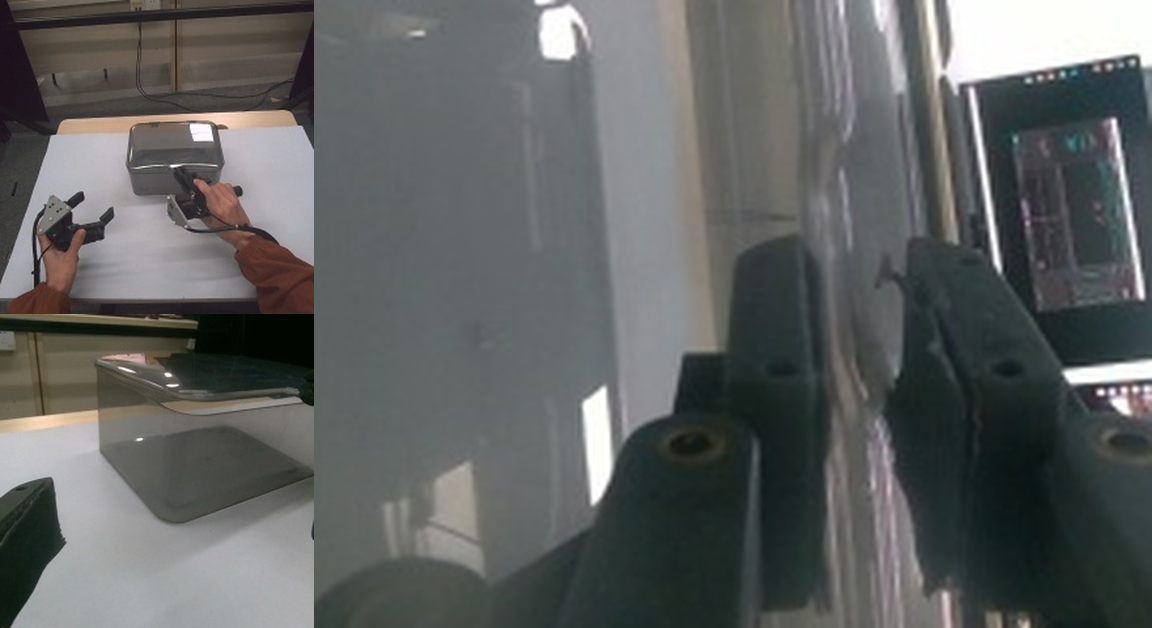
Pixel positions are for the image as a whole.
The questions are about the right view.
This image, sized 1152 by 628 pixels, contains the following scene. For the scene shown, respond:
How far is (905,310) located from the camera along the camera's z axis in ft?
0.305

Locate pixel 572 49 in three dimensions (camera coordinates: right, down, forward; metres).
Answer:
(-0.054, -0.091, 0.291)

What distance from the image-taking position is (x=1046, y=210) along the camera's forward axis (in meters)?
1.682

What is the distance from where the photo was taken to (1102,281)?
1651mm

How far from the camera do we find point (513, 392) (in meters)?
0.239

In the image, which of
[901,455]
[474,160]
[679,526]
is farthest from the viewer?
[474,160]

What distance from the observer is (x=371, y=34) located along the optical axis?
196 mm

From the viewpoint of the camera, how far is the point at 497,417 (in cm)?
23.1

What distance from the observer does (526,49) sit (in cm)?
26.1

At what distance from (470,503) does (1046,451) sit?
0.173m

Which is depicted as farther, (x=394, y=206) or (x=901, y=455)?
(x=394, y=206)

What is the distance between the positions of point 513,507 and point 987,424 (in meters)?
0.184

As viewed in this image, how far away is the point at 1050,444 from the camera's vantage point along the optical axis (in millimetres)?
74

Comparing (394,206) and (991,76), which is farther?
(991,76)

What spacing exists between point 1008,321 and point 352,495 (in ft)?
0.480

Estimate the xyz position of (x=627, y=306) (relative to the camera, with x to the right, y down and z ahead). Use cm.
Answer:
(-3.7, -0.3, 31.1)

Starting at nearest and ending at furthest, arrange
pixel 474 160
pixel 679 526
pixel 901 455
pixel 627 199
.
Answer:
pixel 679 526 < pixel 901 455 < pixel 474 160 < pixel 627 199

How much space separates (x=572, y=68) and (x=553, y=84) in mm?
18

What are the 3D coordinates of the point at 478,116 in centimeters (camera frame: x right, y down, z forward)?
(-6.9, -5.4, 23.4)

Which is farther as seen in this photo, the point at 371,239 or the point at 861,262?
the point at 371,239

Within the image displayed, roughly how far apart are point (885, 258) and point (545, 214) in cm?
18.5

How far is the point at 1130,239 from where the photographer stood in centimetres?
163.2
